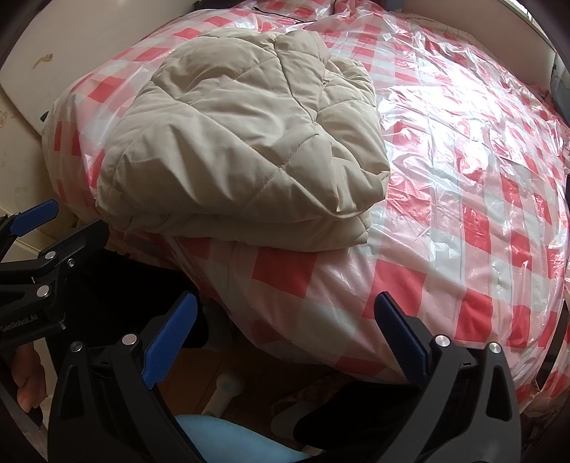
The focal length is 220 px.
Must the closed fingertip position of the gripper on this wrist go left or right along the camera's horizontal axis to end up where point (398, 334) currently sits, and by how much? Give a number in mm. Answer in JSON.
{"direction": "right", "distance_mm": 51}

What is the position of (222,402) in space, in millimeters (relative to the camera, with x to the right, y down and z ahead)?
(-177, 499, 479)

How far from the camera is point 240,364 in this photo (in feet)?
1.777

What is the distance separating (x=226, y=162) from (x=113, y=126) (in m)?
0.269

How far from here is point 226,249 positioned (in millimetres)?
213

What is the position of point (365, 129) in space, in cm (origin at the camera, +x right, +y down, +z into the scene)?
(7.1, -8.9, 16.6)

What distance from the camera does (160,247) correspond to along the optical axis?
27.0 centimetres

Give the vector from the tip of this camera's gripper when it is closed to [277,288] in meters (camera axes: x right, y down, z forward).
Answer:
(-0.006, 0.015, 0.068)

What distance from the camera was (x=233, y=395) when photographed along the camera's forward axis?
49.0 cm

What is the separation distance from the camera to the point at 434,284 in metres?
0.173

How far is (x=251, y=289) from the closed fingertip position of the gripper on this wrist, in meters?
0.085

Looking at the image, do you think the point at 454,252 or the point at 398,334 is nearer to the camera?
the point at 398,334

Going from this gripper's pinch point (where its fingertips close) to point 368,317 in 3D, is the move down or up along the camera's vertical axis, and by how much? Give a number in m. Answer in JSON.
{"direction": "down", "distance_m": 0.040}

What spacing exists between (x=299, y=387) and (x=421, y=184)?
0.582m

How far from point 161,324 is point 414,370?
0.346ft

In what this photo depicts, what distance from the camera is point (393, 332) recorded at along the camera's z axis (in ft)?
0.289

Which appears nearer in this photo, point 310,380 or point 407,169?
point 407,169

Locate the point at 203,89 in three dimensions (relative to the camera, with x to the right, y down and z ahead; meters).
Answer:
(-0.065, -0.116, 0.143)

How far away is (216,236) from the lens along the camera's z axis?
190mm

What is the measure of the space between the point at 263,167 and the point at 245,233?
2.92 inches

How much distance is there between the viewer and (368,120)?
17.1cm

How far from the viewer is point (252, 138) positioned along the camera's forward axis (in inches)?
4.92

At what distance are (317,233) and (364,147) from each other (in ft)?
0.269

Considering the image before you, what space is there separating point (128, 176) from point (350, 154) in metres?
0.167

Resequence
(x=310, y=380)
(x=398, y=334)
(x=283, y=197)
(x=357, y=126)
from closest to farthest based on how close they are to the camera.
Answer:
(x=398, y=334)
(x=283, y=197)
(x=357, y=126)
(x=310, y=380)

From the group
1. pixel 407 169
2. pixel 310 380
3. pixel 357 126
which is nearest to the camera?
pixel 357 126

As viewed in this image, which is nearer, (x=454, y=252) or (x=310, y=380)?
(x=454, y=252)
